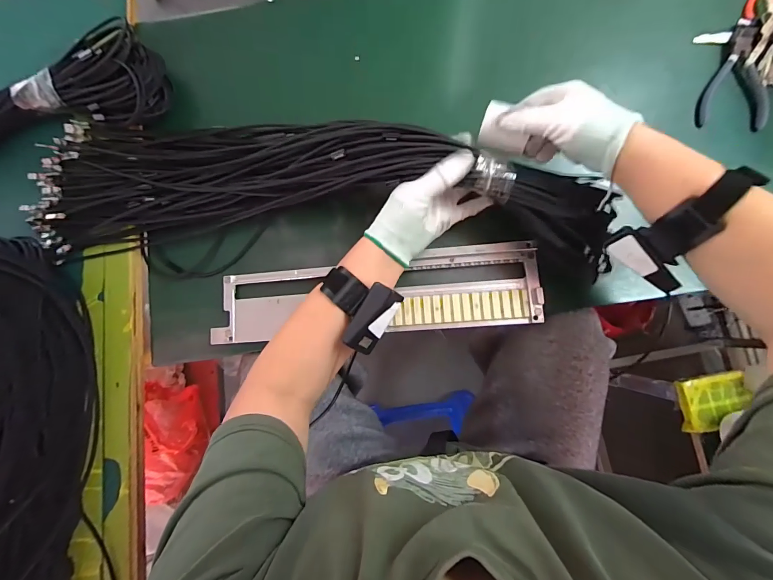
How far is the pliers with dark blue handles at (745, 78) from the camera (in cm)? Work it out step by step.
Opposite edges: (753, 24), (753, 132)
True span ~ 13.7 cm
Apparent span = 132 - 24 = 108 px
Focal length ~ 350 px
Depth = focal length * true span / apparent span = 350 * 13.7 / 108 = 44.4 cm
